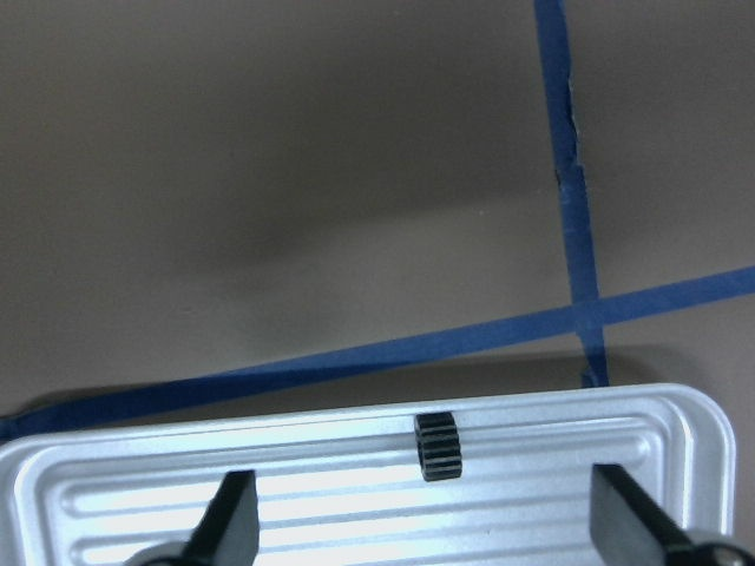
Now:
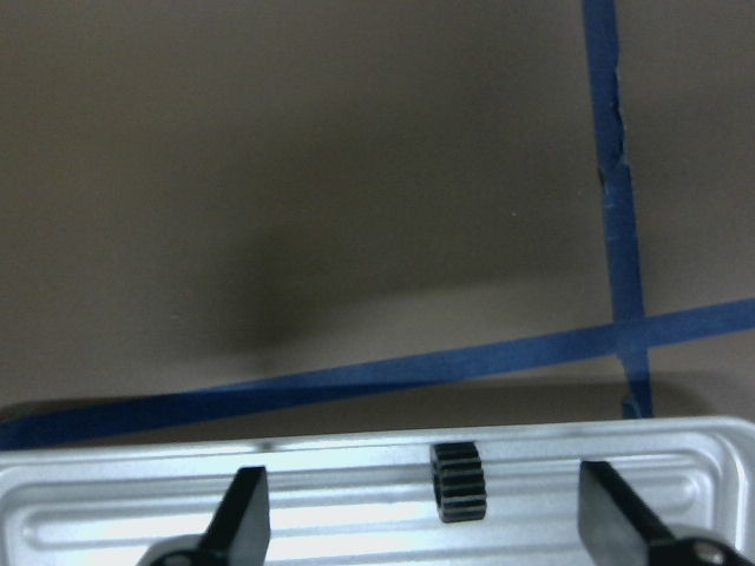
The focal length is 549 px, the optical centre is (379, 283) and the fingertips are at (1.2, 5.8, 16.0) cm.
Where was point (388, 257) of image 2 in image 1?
[371, 253]
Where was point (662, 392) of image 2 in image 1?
[616, 363]
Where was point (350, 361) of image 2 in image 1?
[342, 345]
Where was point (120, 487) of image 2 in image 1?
[145, 461]
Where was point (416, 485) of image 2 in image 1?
[403, 450]
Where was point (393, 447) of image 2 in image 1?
[381, 419]
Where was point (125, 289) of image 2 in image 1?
[140, 289]
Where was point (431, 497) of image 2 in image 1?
[415, 460]
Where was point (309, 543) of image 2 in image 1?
[310, 503]
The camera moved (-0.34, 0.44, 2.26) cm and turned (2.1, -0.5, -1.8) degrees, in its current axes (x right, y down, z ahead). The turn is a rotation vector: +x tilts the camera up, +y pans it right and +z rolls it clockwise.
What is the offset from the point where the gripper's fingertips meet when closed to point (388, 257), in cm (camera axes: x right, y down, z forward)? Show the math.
Match in image 1: (371, 253)
Lens distortion: small
Without the rotation = (371, 253) rotated by (-2.1, 0.5, 1.8) degrees = (376, 273)
Shift in y = 273 − 257 = 16 px
Pixels from centre = 273 − 283 = -10 px
Depth = (focal length × move down − pixels from centre × move ahead) ÷ shift = (549 × 0.44 − (-10) × 2.26) ÷ 16 = (241.56 − (-22.6)) ÷ 16 = 264.16 ÷ 16 = 16.5 cm
Right of the camera = (x − centre x) × depth ÷ focal length = (388 − 379) × 16.5 ÷ 549 = 0.3 cm
Down from the camera = (y − centre y) × depth ÷ focal length = (257 − 283) × 16.5 ÷ 549 = -0.8 cm
From the fingertips = (right, down, depth) − fingertips = (0.3, -0.8, 16.5) − (1.2, 5.8, 16.0) = (-0.9, -6.6, 0.5) cm
Between the fingers? no
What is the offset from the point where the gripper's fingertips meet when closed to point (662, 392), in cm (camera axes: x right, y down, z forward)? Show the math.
Match in image 1: (616, 363)
Lens distortion: small
Without the rotation = (616, 363) rotated by (-2.1, 0.5, 1.8) degrees = (620, 392)
Shift in x = 620 − 662 = -42 px
Pixels from centre = 620 − 379 = 241 px
Depth = (focal length × move right − pixels from centre × move ahead) ÷ shift = (549 × (-0.34) − 241 × 2.26) ÷ (-42) = (-186.66 − 544.66) ÷ (-42) = -731.32 ÷ (-42) = 17.4 cm
Right of the camera = (x − centre x) × depth ÷ focal length = (662 − 379) × 17.4 ÷ 549 = 9.0 cm
Down from the camera = (y − centre y) × depth ÷ focal length = (392 − 283) × 17.4 ÷ 549 = 3.5 cm
From the fingertips = (right, down, depth) − fingertips = (9.0, 3.5, 17.4) − (1.2, 5.8, 16.0) = (7.8, -2.3, 1.4) cm
Between the fingers? no
